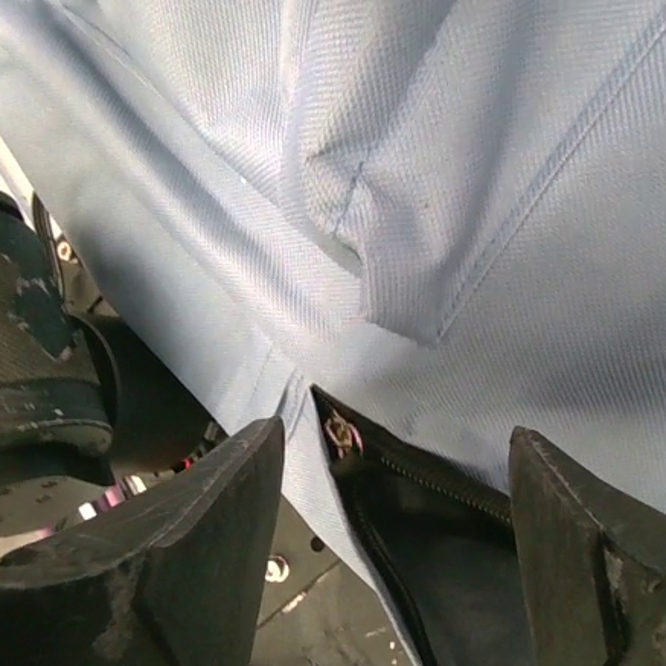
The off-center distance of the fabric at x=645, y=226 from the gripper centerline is 5.5 centimeters right.
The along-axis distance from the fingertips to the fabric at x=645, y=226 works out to 3.2 centimeters.
